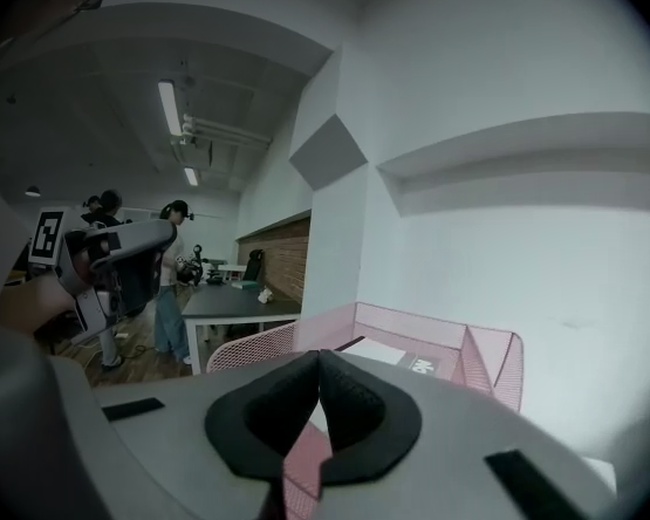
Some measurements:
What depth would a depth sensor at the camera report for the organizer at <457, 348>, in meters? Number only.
0.27
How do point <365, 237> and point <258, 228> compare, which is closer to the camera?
point <365, 237>
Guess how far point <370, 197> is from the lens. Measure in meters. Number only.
0.60
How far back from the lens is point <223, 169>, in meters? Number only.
3.94
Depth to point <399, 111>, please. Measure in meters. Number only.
0.50
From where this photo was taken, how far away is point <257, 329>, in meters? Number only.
2.17
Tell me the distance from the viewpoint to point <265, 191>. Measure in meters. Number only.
2.22
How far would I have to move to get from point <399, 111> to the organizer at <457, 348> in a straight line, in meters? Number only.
0.73
